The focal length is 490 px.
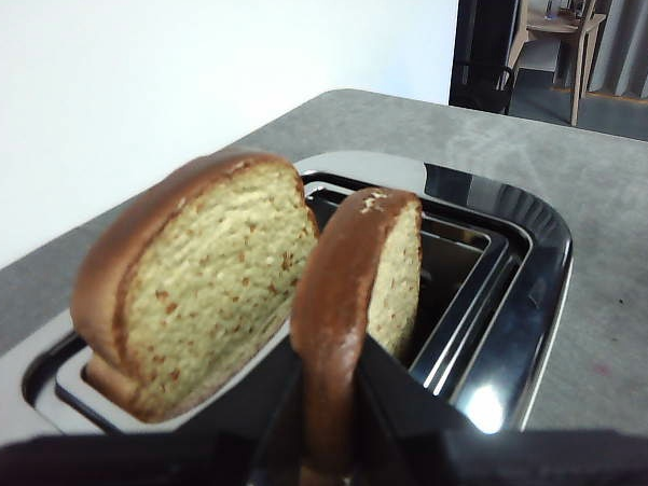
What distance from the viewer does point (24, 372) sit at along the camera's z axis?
0.533 feet

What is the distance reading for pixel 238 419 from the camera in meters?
0.083

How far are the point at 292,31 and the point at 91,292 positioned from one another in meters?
0.744

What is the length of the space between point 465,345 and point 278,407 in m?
0.094

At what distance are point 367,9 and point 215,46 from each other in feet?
1.376

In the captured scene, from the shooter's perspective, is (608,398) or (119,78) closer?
(608,398)

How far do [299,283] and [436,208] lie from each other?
13.4cm

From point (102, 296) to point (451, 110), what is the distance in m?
0.758

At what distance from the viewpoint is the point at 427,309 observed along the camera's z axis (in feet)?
0.603

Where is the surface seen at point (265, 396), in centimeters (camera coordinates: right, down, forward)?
(-1.1, 2.8, 9.1)

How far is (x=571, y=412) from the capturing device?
348 millimetres

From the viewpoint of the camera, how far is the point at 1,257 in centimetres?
51.3

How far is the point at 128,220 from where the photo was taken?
0.154 m

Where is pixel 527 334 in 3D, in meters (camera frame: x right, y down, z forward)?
(0.070, 0.031, 0.168)

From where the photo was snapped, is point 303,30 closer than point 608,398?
No

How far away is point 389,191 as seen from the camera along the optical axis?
137 mm

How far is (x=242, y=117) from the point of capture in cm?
76.0

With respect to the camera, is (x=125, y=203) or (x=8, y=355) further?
(x=125, y=203)

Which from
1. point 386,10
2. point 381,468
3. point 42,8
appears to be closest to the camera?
point 381,468

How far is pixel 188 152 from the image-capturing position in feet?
2.260

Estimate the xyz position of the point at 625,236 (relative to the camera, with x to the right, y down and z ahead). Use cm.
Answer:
(31.4, -0.7, 51.0)

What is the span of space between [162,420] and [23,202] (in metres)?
0.462

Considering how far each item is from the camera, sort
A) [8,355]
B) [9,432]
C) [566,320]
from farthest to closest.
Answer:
[566,320], [8,355], [9,432]
